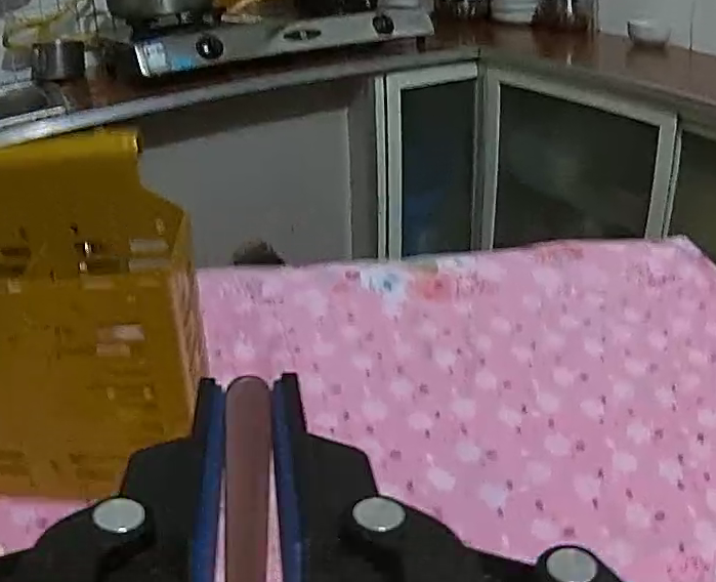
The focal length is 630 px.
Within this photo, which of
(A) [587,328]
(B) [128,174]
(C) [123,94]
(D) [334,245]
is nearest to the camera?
(B) [128,174]

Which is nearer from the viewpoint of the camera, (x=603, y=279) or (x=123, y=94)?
(x=603, y=279)

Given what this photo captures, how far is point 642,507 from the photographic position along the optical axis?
283 mm

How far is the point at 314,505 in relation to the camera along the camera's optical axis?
0.086m

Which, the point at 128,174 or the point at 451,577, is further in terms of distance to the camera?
the point at 128,174

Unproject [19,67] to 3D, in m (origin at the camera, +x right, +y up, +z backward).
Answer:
(-0.808, 0.540, -1.300)

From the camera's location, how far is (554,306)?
441 mm

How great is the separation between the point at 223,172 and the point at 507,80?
0.683m

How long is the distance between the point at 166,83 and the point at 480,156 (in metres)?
0.804

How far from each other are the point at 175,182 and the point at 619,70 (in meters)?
0.946

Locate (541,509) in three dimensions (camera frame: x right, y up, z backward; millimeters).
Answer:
(93, -107, -289)

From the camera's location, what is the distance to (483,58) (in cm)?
141.5

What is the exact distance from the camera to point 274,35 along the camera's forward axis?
1.214 m

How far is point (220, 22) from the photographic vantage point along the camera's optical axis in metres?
1.287

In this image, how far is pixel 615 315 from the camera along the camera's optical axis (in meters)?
0.429

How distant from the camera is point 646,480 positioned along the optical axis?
0.299 m

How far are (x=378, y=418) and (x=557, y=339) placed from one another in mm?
141

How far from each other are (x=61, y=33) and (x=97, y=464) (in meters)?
1.424

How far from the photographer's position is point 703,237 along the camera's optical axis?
44.27 inches

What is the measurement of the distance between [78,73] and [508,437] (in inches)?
53.39

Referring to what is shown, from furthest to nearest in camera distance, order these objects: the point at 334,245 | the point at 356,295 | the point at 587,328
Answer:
1. the point at 334,245
2. the point at 356,295
3. the point at 587,328

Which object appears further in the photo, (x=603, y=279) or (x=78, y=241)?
(x=603, y=279)

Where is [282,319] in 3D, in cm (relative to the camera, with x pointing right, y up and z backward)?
(-5.1, -1.9, -42.9)
